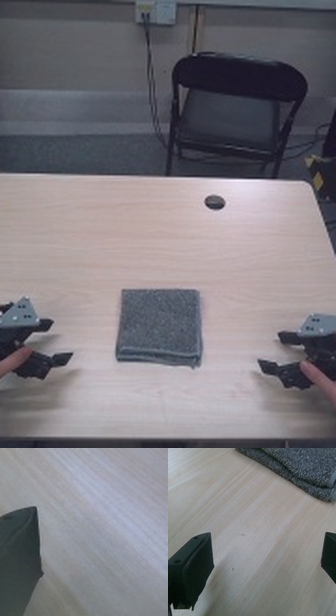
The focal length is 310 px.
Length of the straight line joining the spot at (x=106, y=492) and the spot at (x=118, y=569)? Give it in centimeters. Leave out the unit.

3.4

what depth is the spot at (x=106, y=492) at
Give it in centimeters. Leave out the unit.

13.0

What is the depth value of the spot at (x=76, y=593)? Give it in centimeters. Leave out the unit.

11.4

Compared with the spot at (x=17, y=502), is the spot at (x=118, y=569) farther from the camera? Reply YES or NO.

NO

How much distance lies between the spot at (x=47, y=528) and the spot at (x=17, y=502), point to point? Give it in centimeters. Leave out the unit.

2.0

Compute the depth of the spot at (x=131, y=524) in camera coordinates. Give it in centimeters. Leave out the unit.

12.1

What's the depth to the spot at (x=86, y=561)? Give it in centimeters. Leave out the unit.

11.9

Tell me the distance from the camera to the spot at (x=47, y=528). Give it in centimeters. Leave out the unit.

12.9

